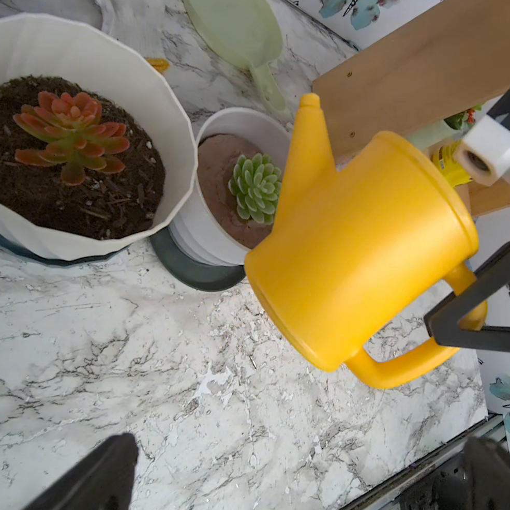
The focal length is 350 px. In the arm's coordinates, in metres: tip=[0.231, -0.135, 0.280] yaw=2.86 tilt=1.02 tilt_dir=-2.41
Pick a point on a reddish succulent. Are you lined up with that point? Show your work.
Reddish succulent: pixel (69, 133)
Where the gripper would land if lowered straight down: (86, 410)
Error right in the image ≈ -0.059 m
Error up in the image ≈ 0.159 m
Image right, in the arm's axes = (cos(yaw), sin(yaw)) = (cos(2.86), sin(2.86)) = (-0.961, 0.278)
Image up, in the arm's axes = (-sin(yaw), cos(yaw)) = (-0.278, -0.961)
Move = error right * image right + error up * image up = -0.059 * (-0.961, 0.278) + 0.159 * (-0.278, -0.961) = (0.012, -0.169) m
Target = tip + move = (0.231, -0.135) + (0.012, -0.169) = (0.243, -0.304) m
Distance to move = sqrt(0.012^2 + (-0.169)^2) = 0.169 m
Lined up (within 0.02 m)? 0.169 >= 0.02, so no
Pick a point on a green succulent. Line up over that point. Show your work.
Green succulent: pixel (253, 187)
Where the gripper would land if lowered straight down: (86, 410)
Error right in the image ≈ 0.080 m
Error up in the image ≈ 0.174 m
Image right, in the arm's axes = (cos(yaw), sin(yaw)) = (cos(2.86), sin(2.86)) = (-0.961, 0.278)
Image up, in the arm's axes = (-sin(yaw), cos(yaw)) = (-0.278, -0.961)
Move = error right * image right + error up * image up = 0.080 * (-0.961, 0.278) + 0.174 * (-0.278, -0.961) = (-0.125, -0.145) m
Target = tip + move = (0.231, -0.135) + (-0.125, -0.145) = (0.106, -0.280) m
Distance to move = sqrt((-0.125)^2 + (-0.145)^2) = 0.191 m
Lined up to begin with (within 0.02 m)? 0.191 >= 0.02, so no
